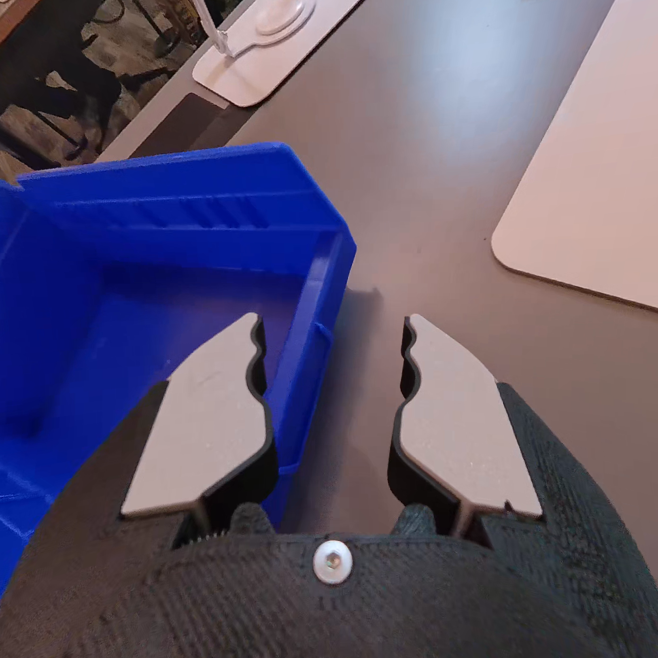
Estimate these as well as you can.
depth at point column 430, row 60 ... 11.2 in
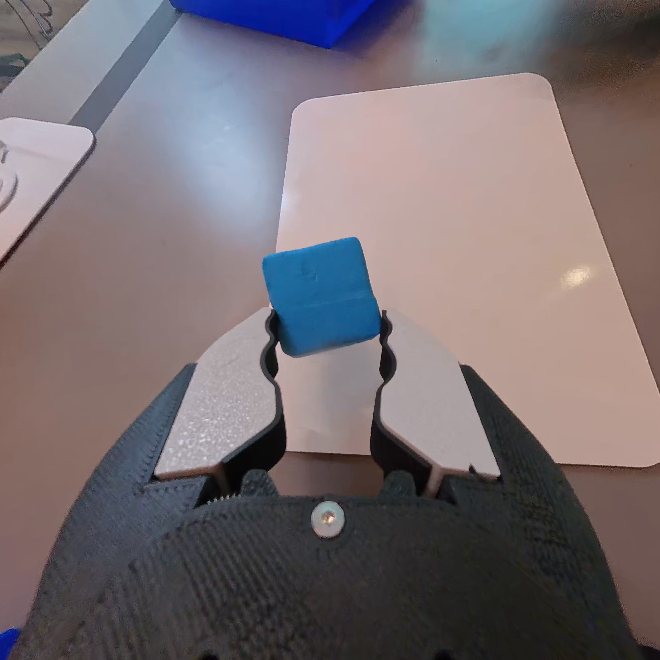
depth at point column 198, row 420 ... 2.8 in
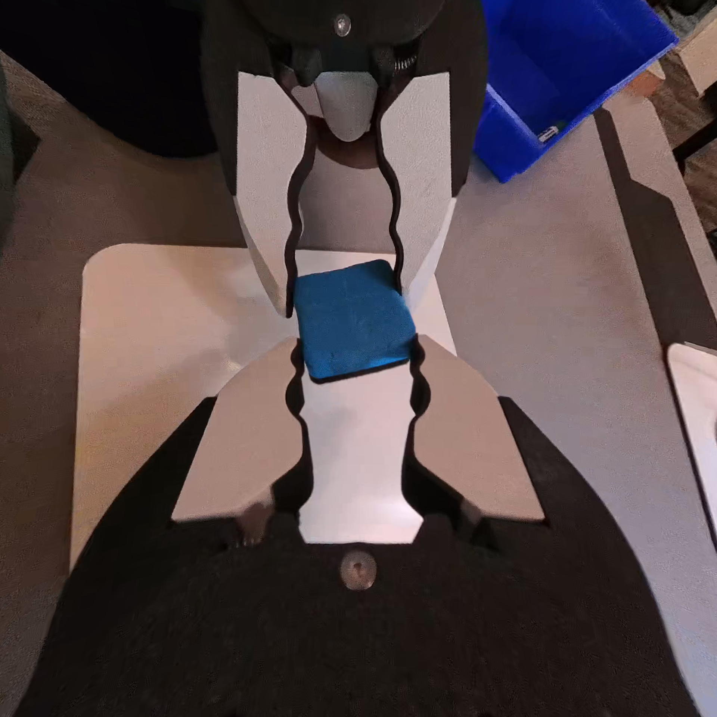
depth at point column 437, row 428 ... 3.2 in
